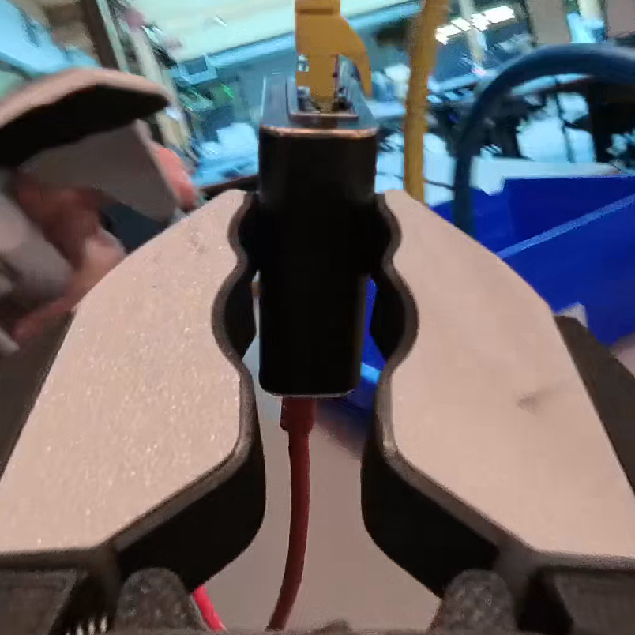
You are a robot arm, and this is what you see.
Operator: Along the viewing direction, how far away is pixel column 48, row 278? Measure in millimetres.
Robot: Depth: 227 millimetres.
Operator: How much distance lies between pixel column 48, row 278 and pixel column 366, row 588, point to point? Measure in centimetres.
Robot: About 20.6 centimetres apart.
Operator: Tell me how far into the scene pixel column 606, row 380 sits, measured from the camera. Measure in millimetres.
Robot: Depth: 85 millimetres.
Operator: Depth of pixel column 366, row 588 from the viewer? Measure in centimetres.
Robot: Estimated at 32.0 centimetres.
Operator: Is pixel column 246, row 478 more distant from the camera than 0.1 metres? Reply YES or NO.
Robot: NO
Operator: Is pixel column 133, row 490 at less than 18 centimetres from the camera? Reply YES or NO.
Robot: YES
